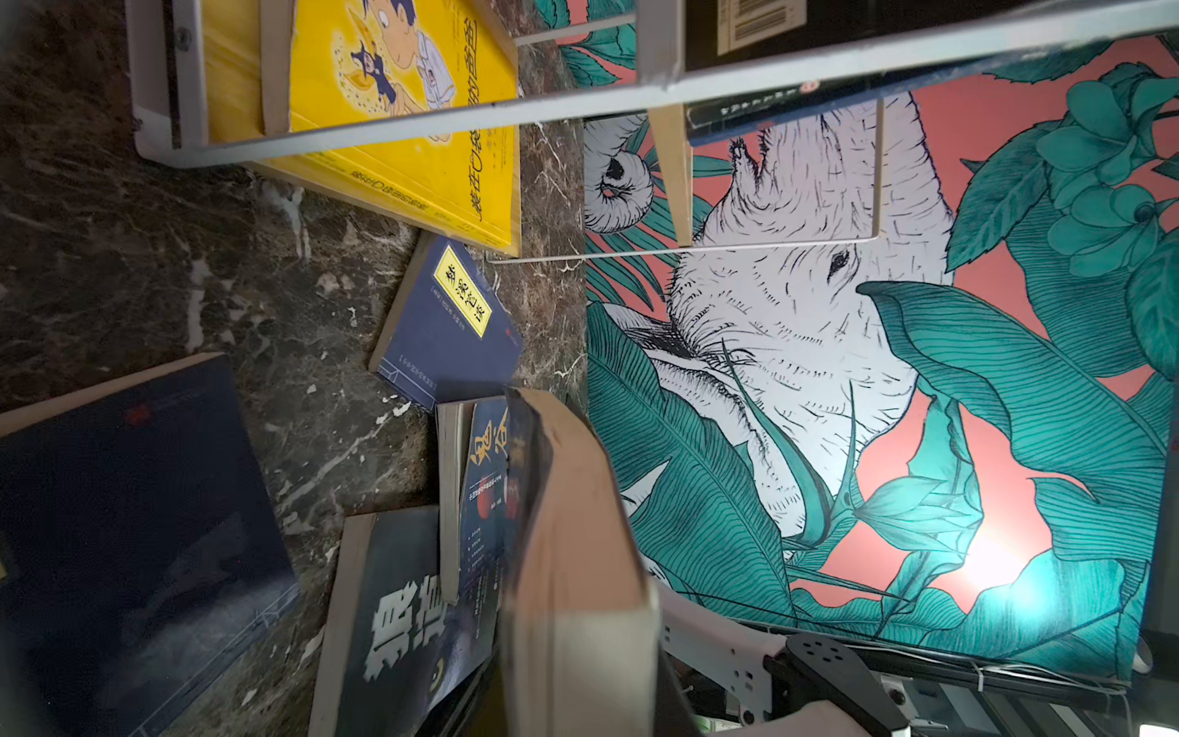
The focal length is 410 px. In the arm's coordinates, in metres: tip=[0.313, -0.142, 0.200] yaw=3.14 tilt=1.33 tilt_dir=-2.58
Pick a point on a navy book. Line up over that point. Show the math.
Navy book: at (149, 577)
Where the gripper would land: (78, 528)
Error right in the picture ≈ 0.022 m
Error up in the picture ≈ -0.024 m
Picture right, in the arm's axes = (cos(yaw), sin(yaw)) = (cos(3.14), sin(3.14)) = (-1.000, 0.002)
Picture up, in the arm's axes = (-sin(yaw), cos(yaw)) = (-0.002, -1.000)
Move = error right × picture right + error up × picture up = 0.022 × (-1.000, 0.002) + (-0.024) × (-0.002, -1.000) = (-0.022, 0.024) m
New position = tip + move = (0.313, -0.142) + (-0.022, 0.024) = (0.291, -0.118) m
Length of the move = √((-0.022)² + 0.024²) = 0.033 m
Already lined up (within 0.02 m)? 0.033 ≥ 0.02, so no
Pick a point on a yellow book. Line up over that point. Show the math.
Yellow book: at (341, 62)
Where the gripper would land: (78, 528)
Error right in the picture ≈ 0.053 m
Error up in the picture ≈ 0.188 m
Picture right, in the arm's axes = (cos(yaw), sin(yaw)) = (cos(3.14), sin(3.14)) = (-1.000, 0.002)
Picture up, in the arm's axes = (-sin(yaw), cos(yaw)) = (-0.002, -1.000)
Move = error right × picture right + error up × picture up = 0.053 × (-1.000, 0.002) + 0.188 × (-0.002, -1.000) = (-0.053, -0.188) m
New position = tip + move = (0.313, -0.142) + (-0.053, -0.188) = (0.260, -0.330) m
Length of the move = √((-0.053)² + (-0.188)²) = 0.195 m
Already lined up (within 0.02 m)? 0.195 ≥ 0.02, so no
